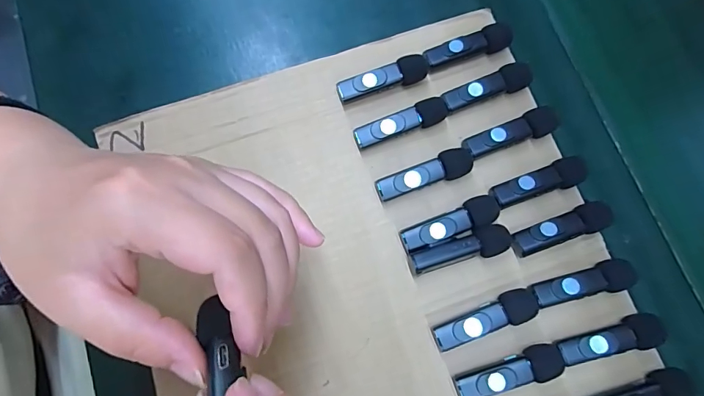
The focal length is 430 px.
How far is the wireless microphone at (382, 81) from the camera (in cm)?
30.1
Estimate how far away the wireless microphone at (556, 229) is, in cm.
27.7
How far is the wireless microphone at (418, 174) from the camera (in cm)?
28.6
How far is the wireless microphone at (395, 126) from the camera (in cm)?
29.3
